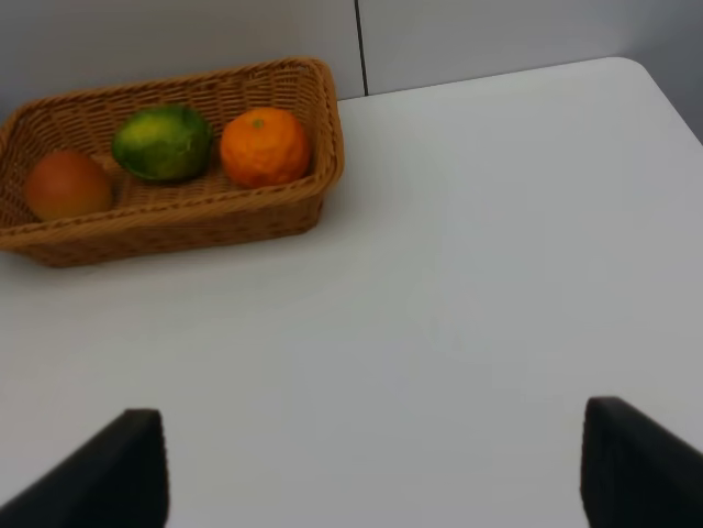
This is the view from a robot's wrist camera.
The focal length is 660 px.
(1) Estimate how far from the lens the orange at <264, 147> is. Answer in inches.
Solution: 22.0 in.
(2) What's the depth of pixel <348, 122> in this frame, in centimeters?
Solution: 66.7 cm.
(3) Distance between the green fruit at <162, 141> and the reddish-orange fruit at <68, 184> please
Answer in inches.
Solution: 3.2 in.
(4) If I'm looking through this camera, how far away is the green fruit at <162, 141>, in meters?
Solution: 0.564 m.
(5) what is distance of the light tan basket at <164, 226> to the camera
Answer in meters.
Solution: 0.513 m.
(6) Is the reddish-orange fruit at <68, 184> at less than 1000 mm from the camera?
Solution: Yes.
